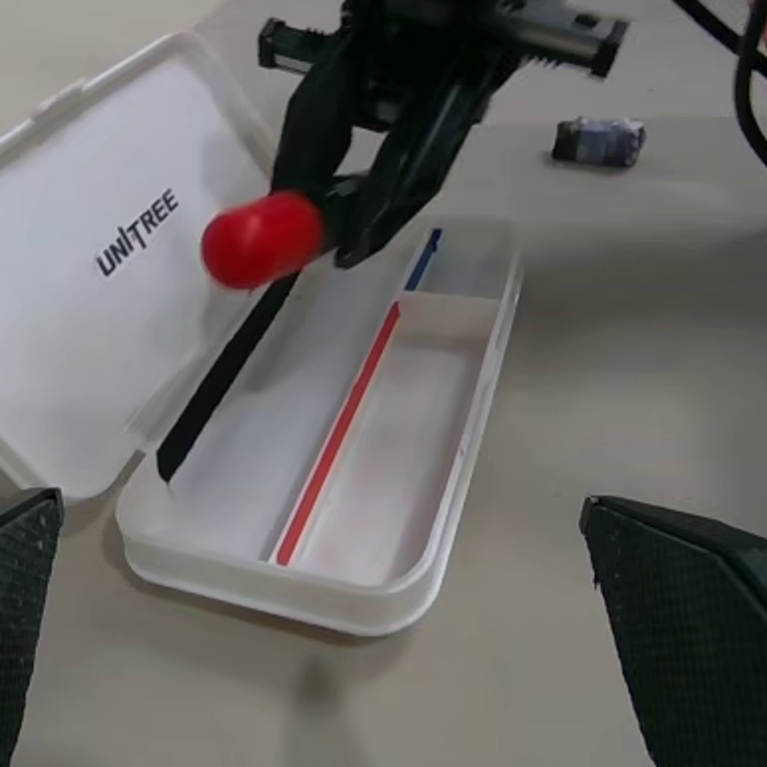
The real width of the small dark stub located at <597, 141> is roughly 2 cm.
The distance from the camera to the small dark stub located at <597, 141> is 36 cm.
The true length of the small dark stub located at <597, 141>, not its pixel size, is 4 cm.
